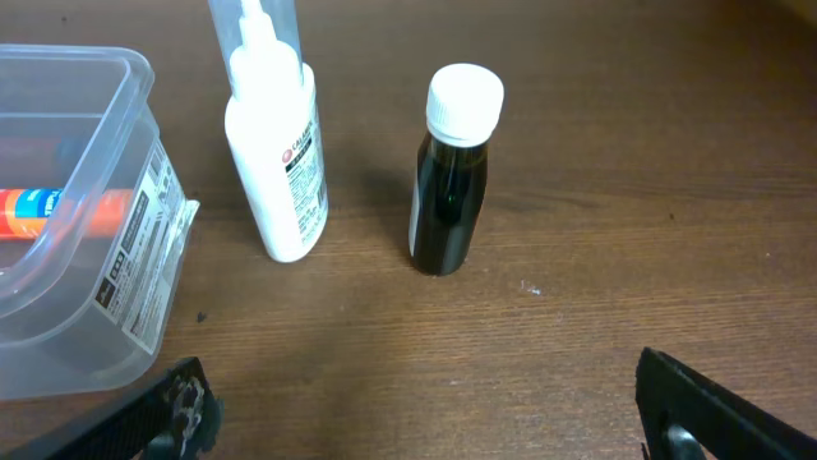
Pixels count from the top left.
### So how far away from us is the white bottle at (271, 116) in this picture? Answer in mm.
Maybe 167 millimetres.

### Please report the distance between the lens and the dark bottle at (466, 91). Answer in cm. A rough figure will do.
Close to 16 centimetres.

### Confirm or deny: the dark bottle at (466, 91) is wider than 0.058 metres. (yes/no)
no

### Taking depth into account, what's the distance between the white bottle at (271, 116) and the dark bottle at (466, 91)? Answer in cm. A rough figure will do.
8 centimetres

